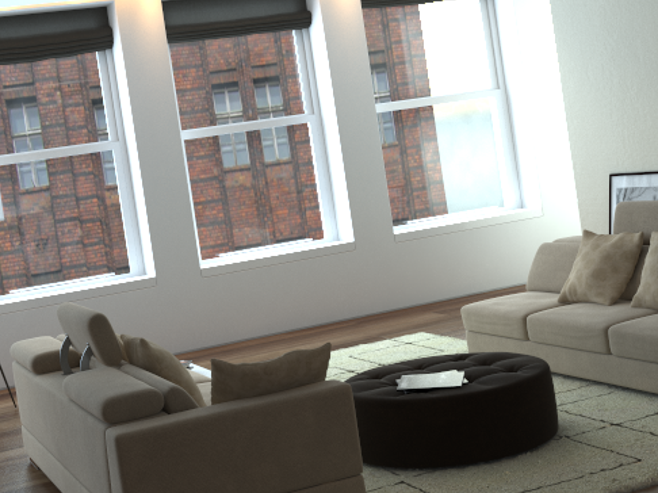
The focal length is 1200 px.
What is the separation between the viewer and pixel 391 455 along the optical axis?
18.5ft

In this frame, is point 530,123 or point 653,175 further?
point 530,123

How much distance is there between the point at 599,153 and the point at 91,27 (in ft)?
14.3

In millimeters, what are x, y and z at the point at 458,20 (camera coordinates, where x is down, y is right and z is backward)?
(-2157, 1233, -11501)

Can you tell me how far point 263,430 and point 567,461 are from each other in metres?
1.50

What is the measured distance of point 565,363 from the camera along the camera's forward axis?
7.06 m

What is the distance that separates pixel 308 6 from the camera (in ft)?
35.3

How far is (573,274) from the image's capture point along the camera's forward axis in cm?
751

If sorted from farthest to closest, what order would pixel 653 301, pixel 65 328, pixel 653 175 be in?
1. pixel 653 175
2. pixel 653 301
3. pixel 65 328

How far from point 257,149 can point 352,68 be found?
1.11 meters

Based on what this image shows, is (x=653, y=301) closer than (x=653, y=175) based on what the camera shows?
Yes

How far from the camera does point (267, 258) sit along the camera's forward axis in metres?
10.4

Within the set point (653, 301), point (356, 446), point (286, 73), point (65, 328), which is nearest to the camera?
point (356, 446)

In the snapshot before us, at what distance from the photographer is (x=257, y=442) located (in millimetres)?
4774

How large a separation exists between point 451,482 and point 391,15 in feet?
21.8

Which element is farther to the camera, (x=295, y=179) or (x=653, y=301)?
(x=295, y=179)

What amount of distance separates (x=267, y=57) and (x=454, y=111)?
6.34 feet

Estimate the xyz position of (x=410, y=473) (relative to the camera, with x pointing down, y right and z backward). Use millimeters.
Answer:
(1031, 369, -5585)

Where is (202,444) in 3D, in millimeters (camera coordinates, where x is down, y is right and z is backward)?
(768, -493, -4682)

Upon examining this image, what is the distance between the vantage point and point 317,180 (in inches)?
429

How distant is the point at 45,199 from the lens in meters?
9.91

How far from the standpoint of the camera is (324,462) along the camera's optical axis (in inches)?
192

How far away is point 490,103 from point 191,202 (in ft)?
10.4
